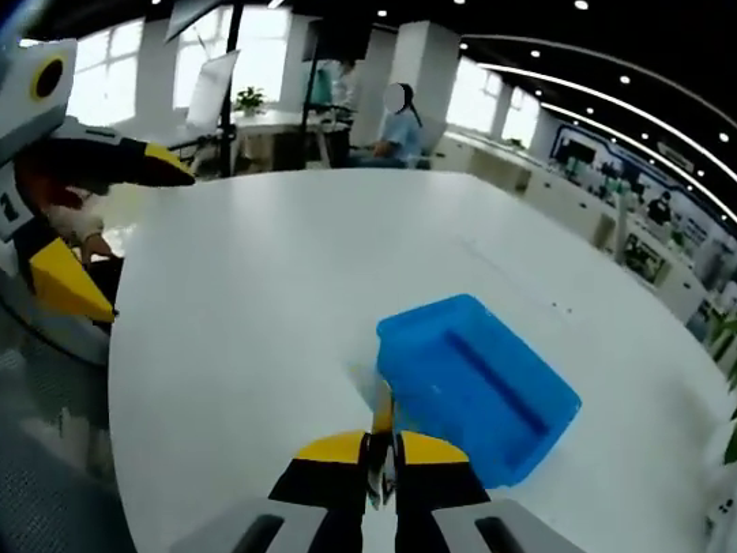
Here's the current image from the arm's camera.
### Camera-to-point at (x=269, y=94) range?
3.512 m

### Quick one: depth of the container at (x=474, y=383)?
0.256 m

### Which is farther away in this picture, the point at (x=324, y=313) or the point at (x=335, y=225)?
The point at (x=335, y=225)

